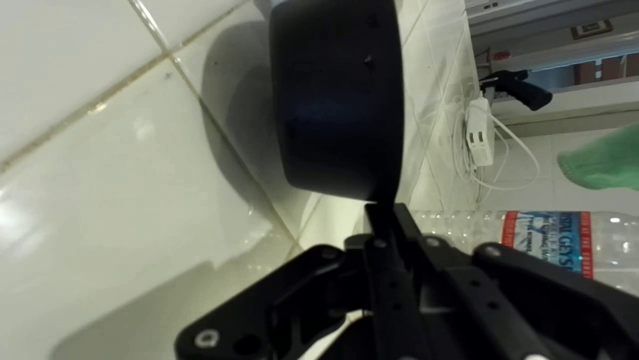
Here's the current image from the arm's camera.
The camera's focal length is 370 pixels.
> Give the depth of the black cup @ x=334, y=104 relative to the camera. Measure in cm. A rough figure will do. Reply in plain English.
The estimated depth of the black cup @ x=334, y=104 from the camera is 12 cm.
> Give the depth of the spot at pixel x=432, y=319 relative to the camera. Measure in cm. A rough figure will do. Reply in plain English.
The estimated depth of the spot at pixel x=432, y=319 from the camera is 9 cm.
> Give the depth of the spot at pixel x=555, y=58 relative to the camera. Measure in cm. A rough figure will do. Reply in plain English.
The estimated depth of the spot at pixel x=555, y=58 from the camera is 279 cm.
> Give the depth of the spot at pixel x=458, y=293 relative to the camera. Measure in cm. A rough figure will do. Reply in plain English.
The estimated depth of the spot at pixel x=458, y=293 from the camera is 9 cm.
